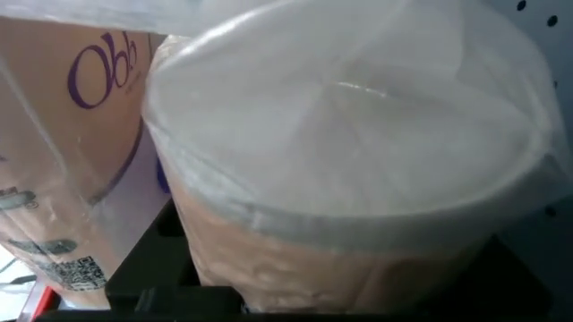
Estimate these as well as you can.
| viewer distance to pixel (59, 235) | 131 mm |
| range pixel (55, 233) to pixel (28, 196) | 27 mm |
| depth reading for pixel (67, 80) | 102 mm |
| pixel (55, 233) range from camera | 129 mm |
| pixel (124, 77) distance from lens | 127 mm |
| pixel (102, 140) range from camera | 125 mm |
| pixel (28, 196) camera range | 110 mm |
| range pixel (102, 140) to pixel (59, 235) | 49 mm |
